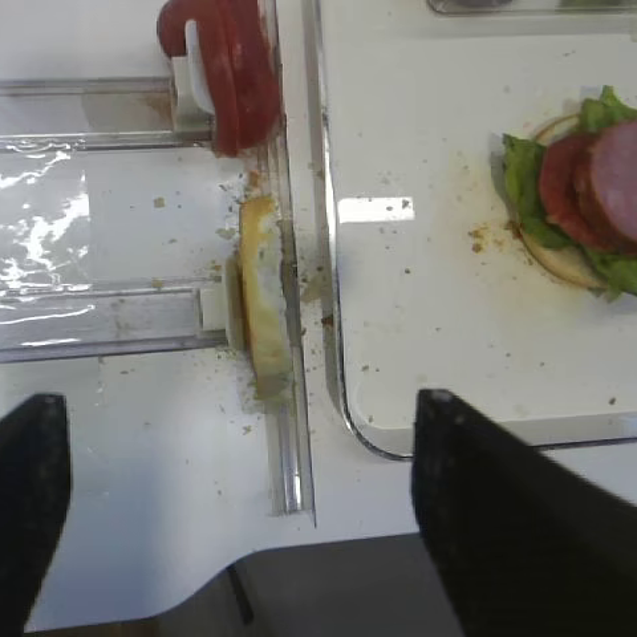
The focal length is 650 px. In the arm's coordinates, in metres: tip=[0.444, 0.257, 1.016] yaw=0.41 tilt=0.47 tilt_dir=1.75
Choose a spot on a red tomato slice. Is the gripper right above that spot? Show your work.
Red tomato slice: pixel (234, 47)
Where the gripper would land: (187, 379)
Offset right in the picture: about 0.016 m
Offset up in the picture: about 0.143 m
Picture right, in the arm's axes = (cos(yaw), sin(yaw)) = (cos(0.41), sin(0.41)) = (0.917, 0.399)
Picture up, in the arm's axes = (-sin(yaw), cos(yaw)) = (-0.399, 0.917)
Move = offset right * picture right + offset up * picture up = 0.016 * (0.917, 0.399) + 0.143 * (-0.399, 0.917) = (-0.042, 0.138) m
Goal = tip + move = (0.444, 0.257) + (-0.042, 0.138) = (0.402, 0.395) m
Length of the move = sqrt((-0.042)^2 + 0.138^2) = 0.144 m
Lined up (within 0.02 m)? 0.144 >= 0.02, so no
